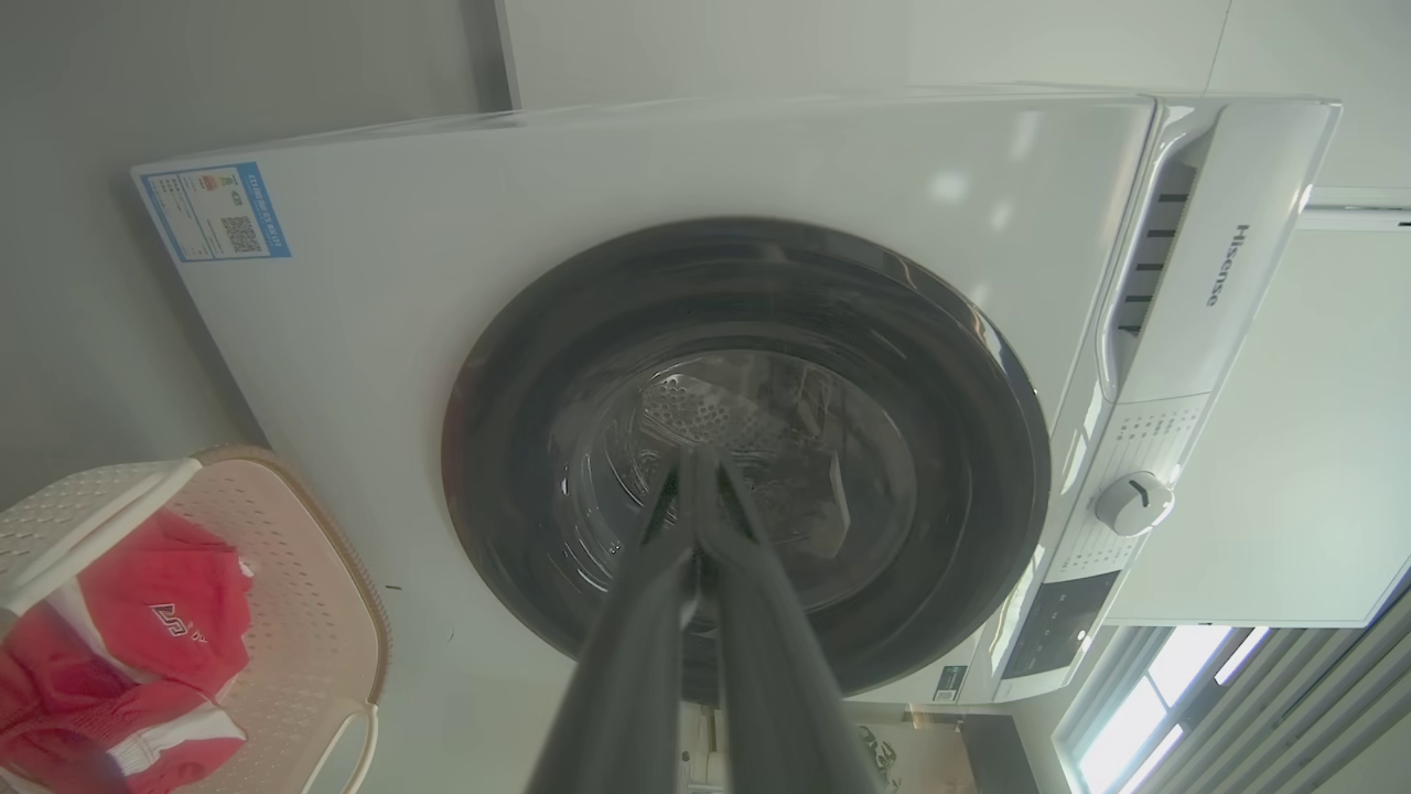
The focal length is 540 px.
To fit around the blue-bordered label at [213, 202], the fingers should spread 6.2 centimeters.
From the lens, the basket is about 48.4 centimeters away.
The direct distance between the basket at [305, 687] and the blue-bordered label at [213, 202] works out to 41.8 centimeters.
